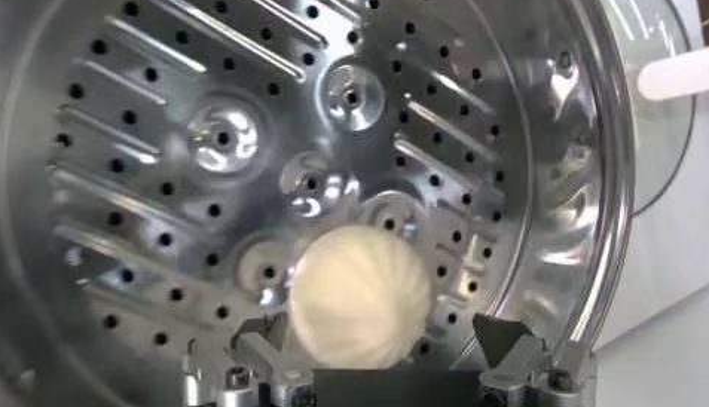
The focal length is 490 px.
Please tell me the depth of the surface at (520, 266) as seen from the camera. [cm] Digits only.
30
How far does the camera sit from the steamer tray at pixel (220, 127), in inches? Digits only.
10
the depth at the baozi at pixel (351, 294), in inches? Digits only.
9
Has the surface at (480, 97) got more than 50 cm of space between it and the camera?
nope
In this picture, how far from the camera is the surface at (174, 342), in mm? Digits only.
246
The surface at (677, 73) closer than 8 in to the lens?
nope
